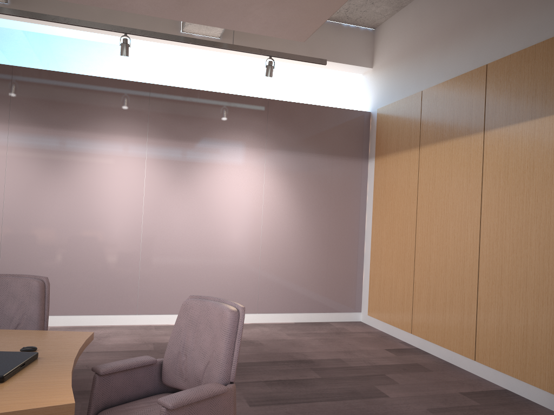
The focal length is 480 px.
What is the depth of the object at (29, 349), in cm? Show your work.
Edge pixels: (20, 349), (37, 348)
True span ≈ 7.6 cm
Apparent span = √((37 − 20)² + (349 − 348)²) = 17 px
Distance = focal length × true span ÷ apparent span = 480 × 7.6 ÷ 17 = 214.6 cm
